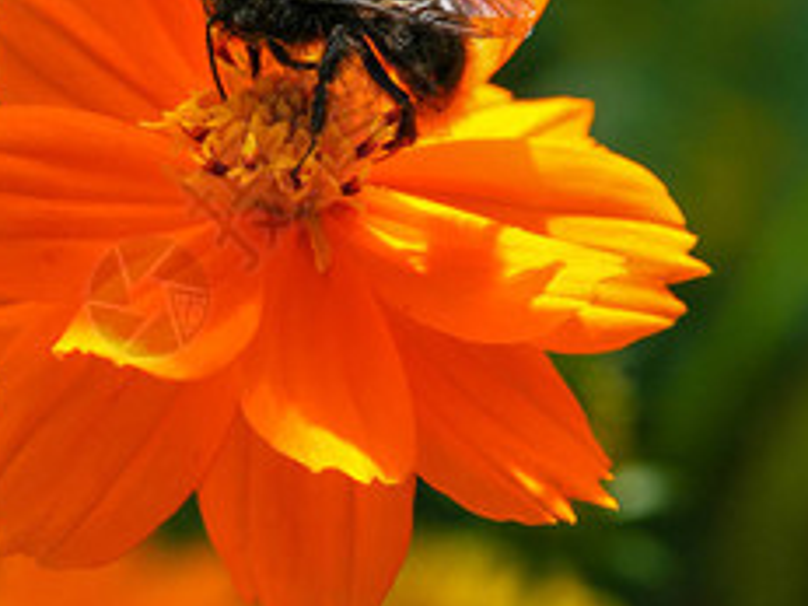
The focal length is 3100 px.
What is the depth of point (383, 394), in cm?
16.5
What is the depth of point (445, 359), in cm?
17.3
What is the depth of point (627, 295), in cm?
16.6
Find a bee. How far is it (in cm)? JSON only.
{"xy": [362, 12], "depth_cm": 18.2}
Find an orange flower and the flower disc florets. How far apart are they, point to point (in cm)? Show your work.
Orange flower: pixel (260, 267), depth ≈ 17.9 cm
Flower disc florets: pixel (281, 145), depth ≈ 18.5 cm
Offset across the image ≈ 0.7 cm
Depth offset = 18.5 - 17.9 = 0.6 cm
Straight-line distance = √(offset across the image² + depth offset²) = √(0.7² + 0.6²) = 0.9 cm
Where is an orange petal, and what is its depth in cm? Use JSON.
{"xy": [512, 278], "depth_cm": 16.6}
